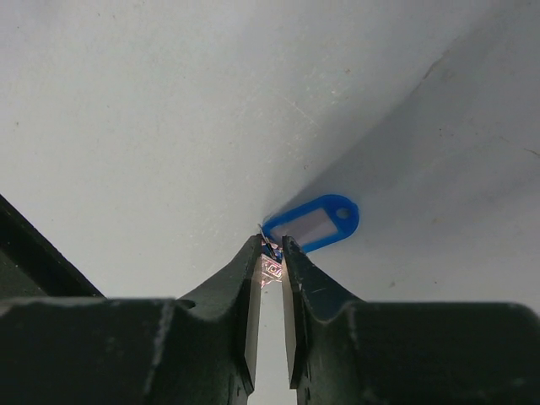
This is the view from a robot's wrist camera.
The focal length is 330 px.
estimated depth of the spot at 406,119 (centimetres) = 12.4
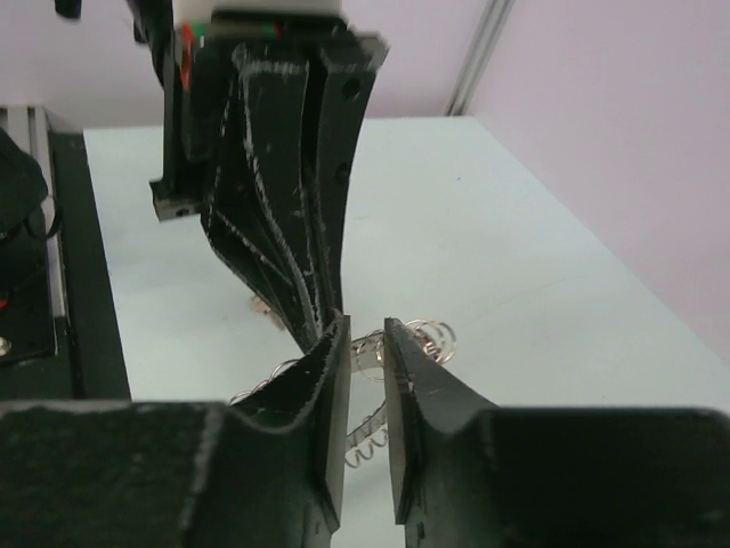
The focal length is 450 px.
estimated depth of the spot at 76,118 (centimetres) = 62.0
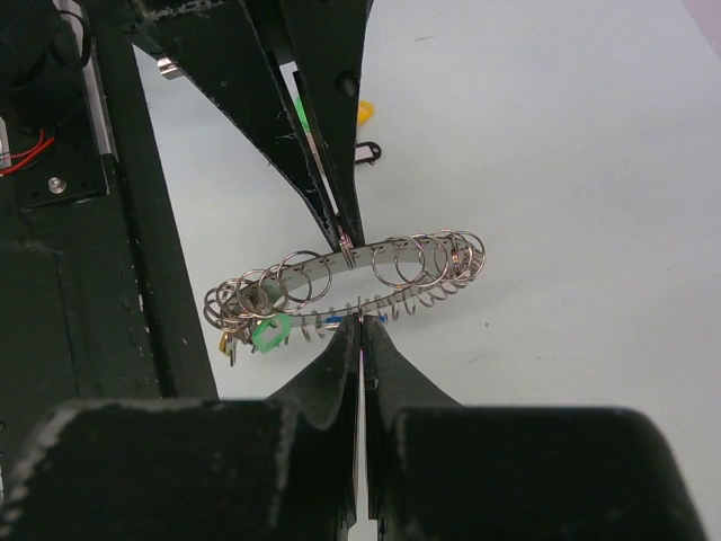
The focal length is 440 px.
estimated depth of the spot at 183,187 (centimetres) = 41.7
